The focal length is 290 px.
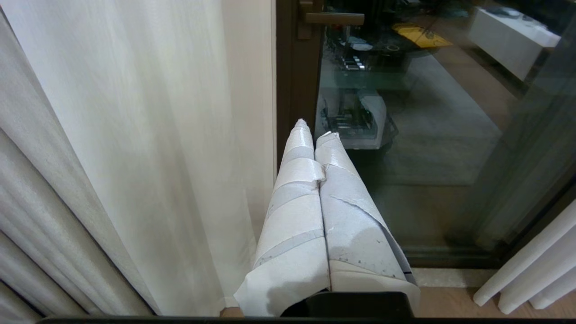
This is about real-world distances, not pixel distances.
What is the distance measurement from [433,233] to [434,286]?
0.232 metres

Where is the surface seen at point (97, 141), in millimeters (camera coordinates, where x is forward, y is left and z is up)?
(456, 304, 41)

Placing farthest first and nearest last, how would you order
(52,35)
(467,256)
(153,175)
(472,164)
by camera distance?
(467,256)
(472,164)
(153,175)
(52,35)

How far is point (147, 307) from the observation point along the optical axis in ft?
3.052

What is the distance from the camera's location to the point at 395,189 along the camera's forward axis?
3.260 feet

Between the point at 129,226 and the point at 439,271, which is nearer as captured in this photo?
the point at 129,226

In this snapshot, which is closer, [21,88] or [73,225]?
[21,88]

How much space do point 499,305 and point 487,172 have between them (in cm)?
60.4

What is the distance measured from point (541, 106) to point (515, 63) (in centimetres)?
16.8

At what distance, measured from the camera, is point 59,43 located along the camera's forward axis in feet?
1.193

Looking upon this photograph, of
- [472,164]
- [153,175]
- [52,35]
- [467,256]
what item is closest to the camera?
[52,35]

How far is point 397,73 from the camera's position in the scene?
69.8 cm

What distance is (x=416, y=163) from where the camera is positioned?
89.8 centimetres

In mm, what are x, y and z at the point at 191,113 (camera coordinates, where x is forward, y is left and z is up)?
(545, 183, 100)

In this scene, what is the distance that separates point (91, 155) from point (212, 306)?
0.838m

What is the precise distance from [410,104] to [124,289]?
0.940m

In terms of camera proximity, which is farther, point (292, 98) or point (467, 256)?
point (467, 256)

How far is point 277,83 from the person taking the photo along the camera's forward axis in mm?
698

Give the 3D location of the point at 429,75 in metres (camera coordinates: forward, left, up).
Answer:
(0.705, -0.343, 0.222)

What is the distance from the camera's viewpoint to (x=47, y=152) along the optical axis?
0.496 meters

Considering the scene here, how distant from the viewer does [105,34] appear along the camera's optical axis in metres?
0.396

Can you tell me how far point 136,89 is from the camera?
466 millimetres

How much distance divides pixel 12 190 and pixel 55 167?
93 millimetres
